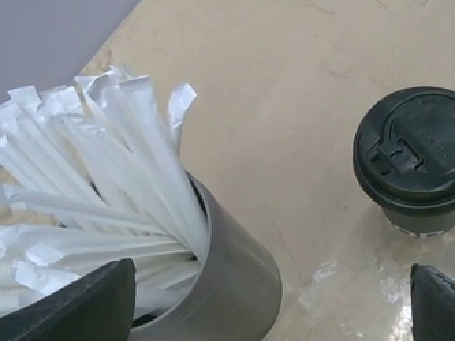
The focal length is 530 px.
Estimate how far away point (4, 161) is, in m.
0.291
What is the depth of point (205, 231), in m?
0.331
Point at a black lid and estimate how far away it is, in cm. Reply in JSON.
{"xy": [422, 157], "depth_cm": 33.4}
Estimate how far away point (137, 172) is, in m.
0.306
